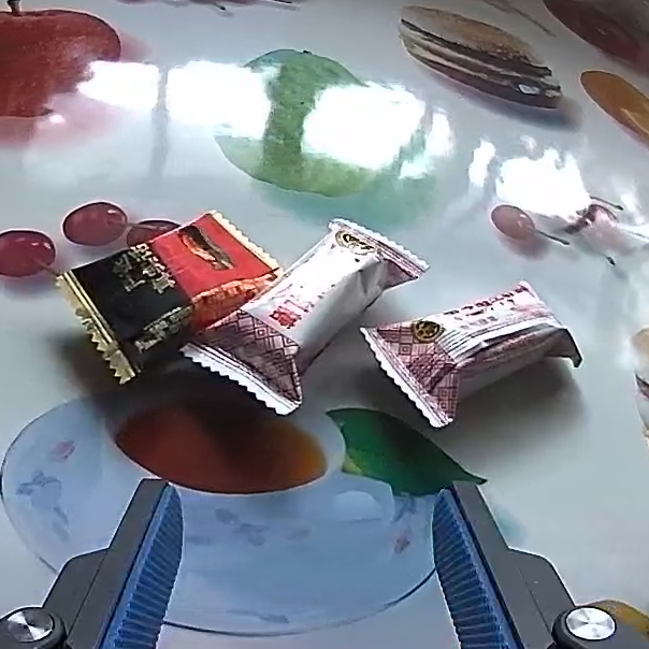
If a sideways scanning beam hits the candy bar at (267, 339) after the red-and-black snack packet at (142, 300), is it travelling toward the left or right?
Right.

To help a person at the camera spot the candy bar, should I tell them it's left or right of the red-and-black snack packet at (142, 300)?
Right.

